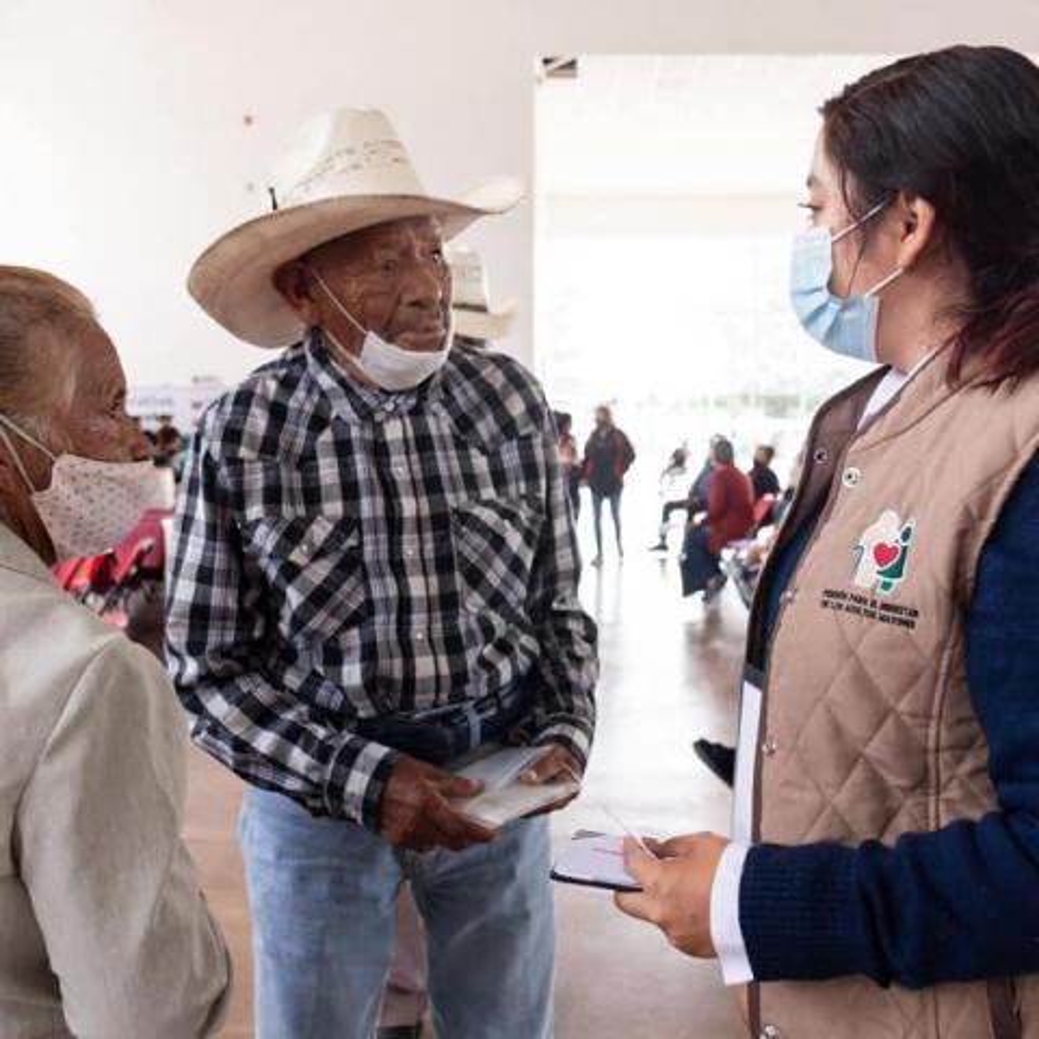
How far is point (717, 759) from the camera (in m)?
1.54
